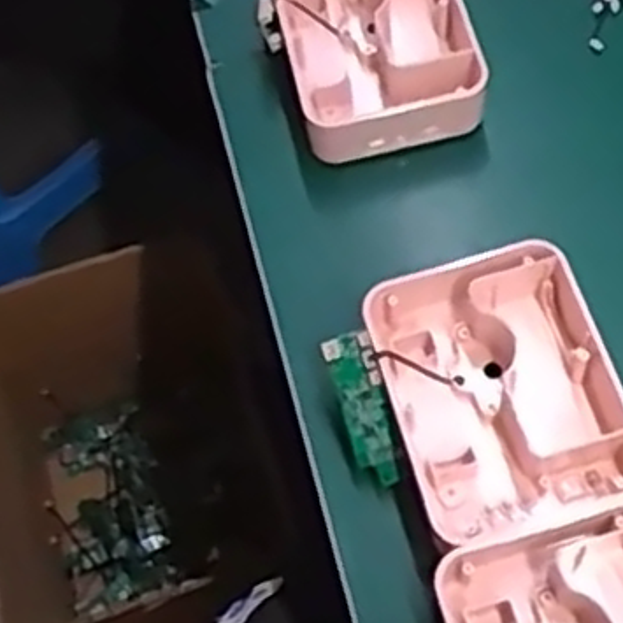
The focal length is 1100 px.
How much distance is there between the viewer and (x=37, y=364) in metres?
1.205

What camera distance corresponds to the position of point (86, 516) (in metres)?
1.224

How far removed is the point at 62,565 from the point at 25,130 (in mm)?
475

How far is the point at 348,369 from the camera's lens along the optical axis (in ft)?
1.676

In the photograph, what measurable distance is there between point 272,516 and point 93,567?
20.8cm

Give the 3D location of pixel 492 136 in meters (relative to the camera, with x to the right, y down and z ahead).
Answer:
(0.099, -0.096, 0.595)

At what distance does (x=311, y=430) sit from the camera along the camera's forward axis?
1.796ft

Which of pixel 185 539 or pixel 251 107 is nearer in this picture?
pixel 251 107

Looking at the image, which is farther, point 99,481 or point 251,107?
point 99,481

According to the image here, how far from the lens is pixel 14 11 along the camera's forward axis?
1.029 m

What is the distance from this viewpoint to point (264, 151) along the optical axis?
61.3 centimetres

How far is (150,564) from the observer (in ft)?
3.897

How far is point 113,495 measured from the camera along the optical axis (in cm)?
122.4

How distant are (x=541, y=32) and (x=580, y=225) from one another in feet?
0.394

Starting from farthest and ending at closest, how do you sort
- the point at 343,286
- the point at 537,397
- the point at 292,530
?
1. the point at 292,530
2. the point at 343,286
3. the point at 537,397

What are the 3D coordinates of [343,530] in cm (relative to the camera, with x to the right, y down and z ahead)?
(1.5, 10.4, 53.0)

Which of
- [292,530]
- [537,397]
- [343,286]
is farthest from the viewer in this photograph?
[292,530]

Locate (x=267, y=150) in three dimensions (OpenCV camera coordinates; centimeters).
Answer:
(-2.5, -9.1, 61.6)

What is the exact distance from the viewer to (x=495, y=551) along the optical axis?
492 mm

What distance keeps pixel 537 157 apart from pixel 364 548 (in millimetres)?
228

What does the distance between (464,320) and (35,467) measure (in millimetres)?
811

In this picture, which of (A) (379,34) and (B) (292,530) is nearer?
(A) (379,34)

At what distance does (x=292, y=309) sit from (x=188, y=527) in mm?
656
